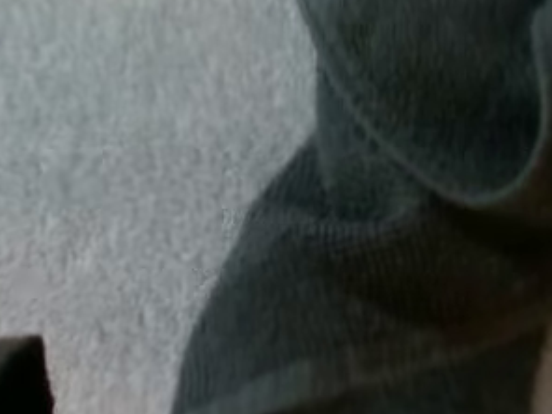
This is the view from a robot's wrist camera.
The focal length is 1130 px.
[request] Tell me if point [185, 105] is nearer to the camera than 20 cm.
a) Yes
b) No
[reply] b) No
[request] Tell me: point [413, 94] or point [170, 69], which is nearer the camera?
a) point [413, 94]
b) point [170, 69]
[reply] a) point [413, 94]
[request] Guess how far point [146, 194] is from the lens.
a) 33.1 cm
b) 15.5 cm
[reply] a) 33.1 cm
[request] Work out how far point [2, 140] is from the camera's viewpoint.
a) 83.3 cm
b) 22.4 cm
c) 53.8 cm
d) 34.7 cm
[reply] d) 34.7 cm
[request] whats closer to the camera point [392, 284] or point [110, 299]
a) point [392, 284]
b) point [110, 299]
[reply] a) point [392, 284]
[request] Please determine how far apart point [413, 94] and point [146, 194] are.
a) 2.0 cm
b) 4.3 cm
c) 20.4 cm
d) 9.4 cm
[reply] d) 9.4 cm
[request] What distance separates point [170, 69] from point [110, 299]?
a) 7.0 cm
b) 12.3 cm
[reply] a) 7.0 cm
